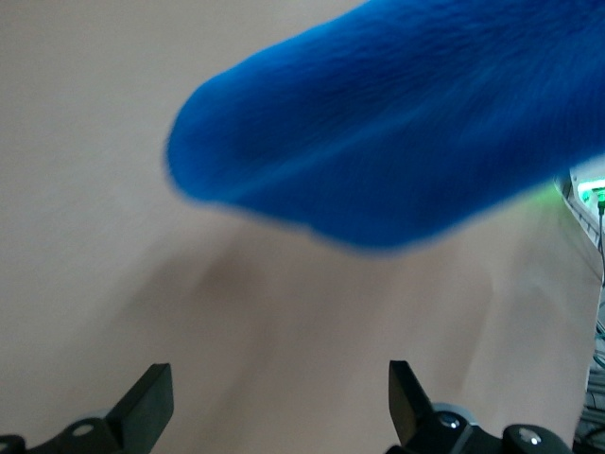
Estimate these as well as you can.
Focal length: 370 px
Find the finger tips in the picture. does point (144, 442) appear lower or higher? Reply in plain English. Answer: Point (144, 442) is lower in the picture.
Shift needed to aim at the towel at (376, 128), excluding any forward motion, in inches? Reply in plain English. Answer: Approximately 1.8 inches to the right and 4.4 inches up.
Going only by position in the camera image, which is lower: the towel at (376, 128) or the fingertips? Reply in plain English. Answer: The fingertips are lower in the camera image.
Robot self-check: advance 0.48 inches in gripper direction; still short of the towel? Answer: yes
